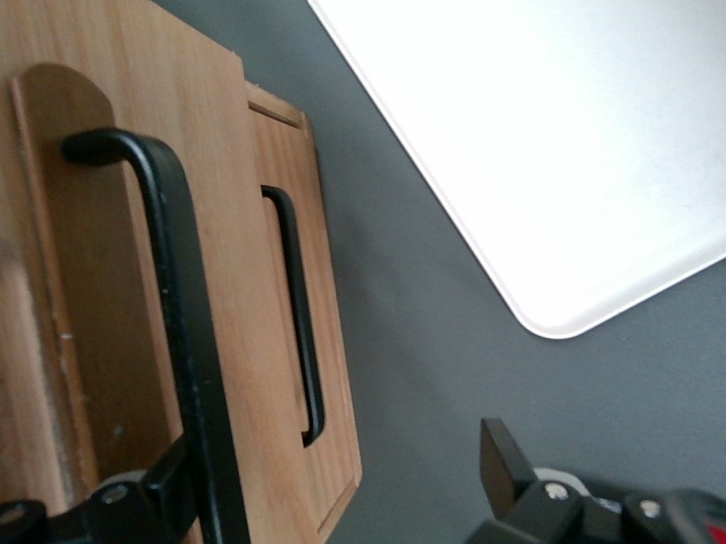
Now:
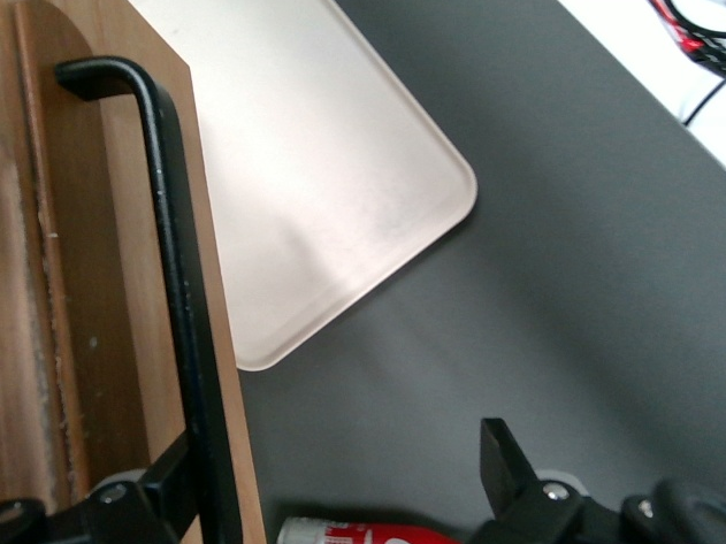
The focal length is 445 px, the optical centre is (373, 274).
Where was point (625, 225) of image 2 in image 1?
out of view
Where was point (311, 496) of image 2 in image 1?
[607, 478]
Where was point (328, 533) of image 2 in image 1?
hidden
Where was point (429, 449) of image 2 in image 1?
out of view
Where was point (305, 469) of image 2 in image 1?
[603, 450]
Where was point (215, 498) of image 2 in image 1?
on the gripper
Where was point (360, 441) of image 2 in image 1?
[678, 430]
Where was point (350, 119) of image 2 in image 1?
[721, 30]
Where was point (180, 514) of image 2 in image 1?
on the gripper
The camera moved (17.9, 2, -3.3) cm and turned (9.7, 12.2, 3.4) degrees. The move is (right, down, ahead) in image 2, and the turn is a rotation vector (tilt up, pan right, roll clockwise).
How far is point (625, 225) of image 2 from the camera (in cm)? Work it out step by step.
In image 1: out of view, so can't triangulate
Depth ≈ 37.6 cm
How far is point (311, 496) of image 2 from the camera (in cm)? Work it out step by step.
In image 1: (607, 478)
Lens distortion: small
With the camera's turn undone = (607, 478) rotated by (-9.7, -12.2, -3.4) degrees = (525, 542)
Disparity in x = 525 − 311 = 214 px
Pixels from centre = 525 − 373 = 152 px
Depth = (focal length × move right − pixels from centre × move ahead) ÷ disparity = (445 × 17.9 − 152 × (-3.3)) ÷ 214 = (7965.5 − (-501.6)) ÷ 214 = 8467.1 ÷ 214 = 39.6 cm
